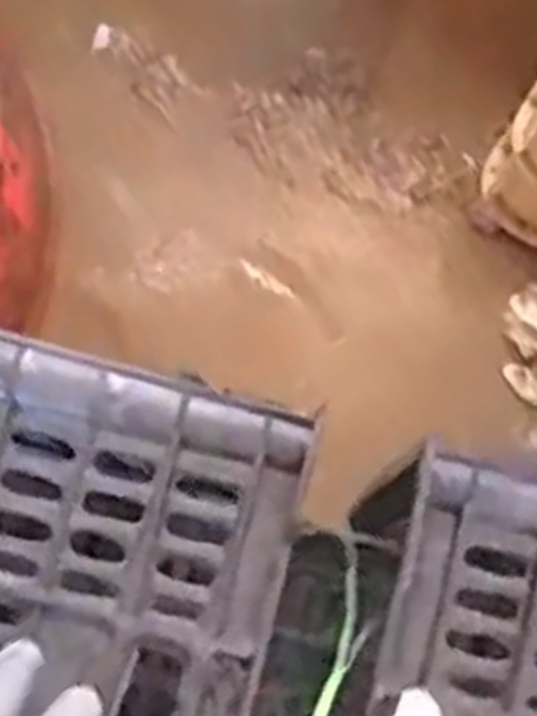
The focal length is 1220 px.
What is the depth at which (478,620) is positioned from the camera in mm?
493

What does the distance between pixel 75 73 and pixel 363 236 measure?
26.7 centimetres

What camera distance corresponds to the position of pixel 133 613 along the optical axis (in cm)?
49.1

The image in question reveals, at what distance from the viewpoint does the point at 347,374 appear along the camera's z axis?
0.93 meters

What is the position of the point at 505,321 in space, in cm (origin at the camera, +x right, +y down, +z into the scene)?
(18.3, -2.8, 94.0)

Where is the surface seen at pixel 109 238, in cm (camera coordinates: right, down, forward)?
(-12.3, -9.4, 95.1)

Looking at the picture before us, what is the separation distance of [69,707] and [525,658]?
17.9 cm

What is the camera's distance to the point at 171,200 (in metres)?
0.96

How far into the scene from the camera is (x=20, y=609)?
1.618 ft

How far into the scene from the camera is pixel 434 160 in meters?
0.97

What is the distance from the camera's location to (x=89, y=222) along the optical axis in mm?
952

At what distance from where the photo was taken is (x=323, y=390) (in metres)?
0.93

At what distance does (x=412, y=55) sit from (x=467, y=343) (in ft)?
0.80

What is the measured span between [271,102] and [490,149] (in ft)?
0.59

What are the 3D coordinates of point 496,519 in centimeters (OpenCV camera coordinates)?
(9.3, 6.5, 49.8)

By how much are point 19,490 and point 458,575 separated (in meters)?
0.18

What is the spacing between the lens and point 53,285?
37.15 inches
